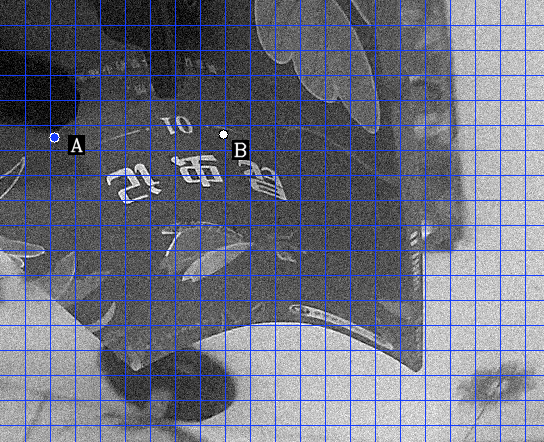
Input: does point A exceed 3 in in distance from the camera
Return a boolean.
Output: true
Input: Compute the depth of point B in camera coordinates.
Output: 5.9 in
